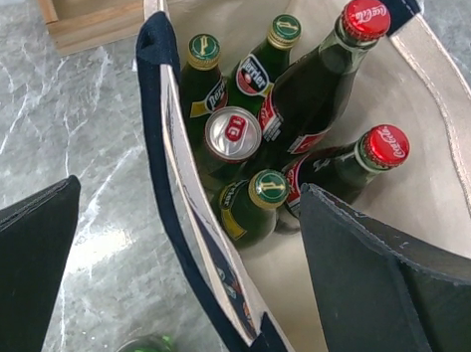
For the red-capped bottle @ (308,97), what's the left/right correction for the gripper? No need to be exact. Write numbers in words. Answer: Right: eight centimetres.
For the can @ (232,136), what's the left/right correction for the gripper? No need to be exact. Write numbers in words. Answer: Right: three centimetres.
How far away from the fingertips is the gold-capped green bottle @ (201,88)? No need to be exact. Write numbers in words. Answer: Twenty-two centimetres.
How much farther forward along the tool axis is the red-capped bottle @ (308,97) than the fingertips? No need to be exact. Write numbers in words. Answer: Thirteen centimetres.
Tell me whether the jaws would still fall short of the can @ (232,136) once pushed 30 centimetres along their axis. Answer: No.
